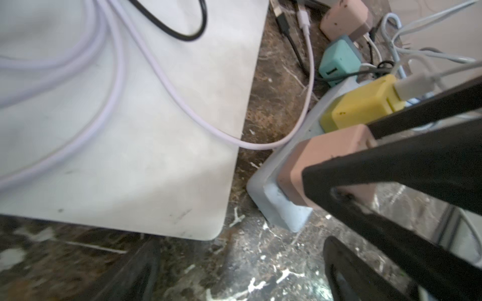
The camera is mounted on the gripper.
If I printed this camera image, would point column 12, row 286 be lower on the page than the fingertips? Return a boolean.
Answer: True.
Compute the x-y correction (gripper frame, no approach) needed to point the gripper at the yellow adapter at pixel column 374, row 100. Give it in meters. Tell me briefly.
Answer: Move 0.090 meters to the right and 0.065 meters up.
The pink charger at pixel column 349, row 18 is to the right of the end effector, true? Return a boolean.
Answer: true
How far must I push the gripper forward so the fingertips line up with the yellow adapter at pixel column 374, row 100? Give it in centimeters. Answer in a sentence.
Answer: Only counting the approach direction, the yellow adapter at pixel column 374, row 100 is forward of the fingertip plane by 5.2 centimeters.
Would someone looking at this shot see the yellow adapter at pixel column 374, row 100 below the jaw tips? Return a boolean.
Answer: False.
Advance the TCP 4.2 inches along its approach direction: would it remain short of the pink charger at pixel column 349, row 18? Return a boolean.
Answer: true
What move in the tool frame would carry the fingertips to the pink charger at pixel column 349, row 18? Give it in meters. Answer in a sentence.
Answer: Shift 0.130 meters to the right, 0.128 meters up and 0.180 meters forward.
